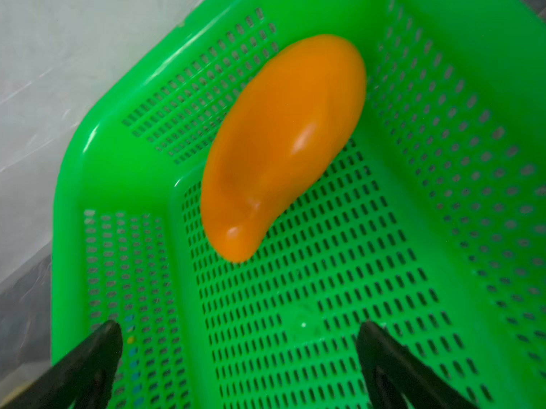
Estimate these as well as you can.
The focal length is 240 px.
28 millimetres: is the curved mango wider than that? (yes/no)
Yes
Let me know the depth of the green basket. (in millimeters) Leave out the unit.
110
